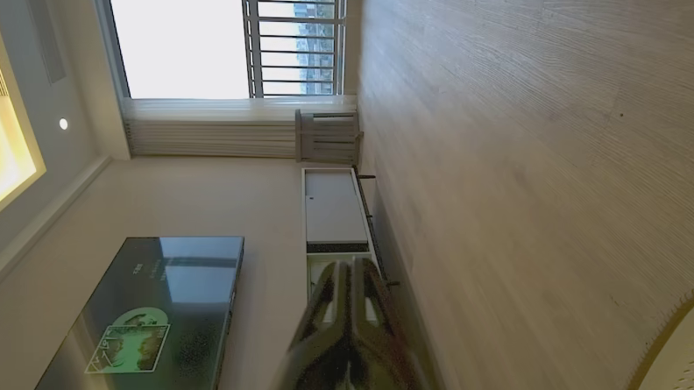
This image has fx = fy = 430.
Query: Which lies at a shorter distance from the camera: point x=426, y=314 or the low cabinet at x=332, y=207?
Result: point x=426, y=314
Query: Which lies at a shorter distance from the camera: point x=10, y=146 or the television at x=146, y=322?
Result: television at x=146, y=322
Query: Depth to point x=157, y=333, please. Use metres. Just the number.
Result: 2.009
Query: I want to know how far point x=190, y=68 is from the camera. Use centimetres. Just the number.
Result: 428.3
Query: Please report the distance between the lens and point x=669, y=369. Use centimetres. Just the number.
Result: 42.0
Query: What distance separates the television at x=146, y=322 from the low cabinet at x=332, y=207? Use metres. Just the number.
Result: 1.107
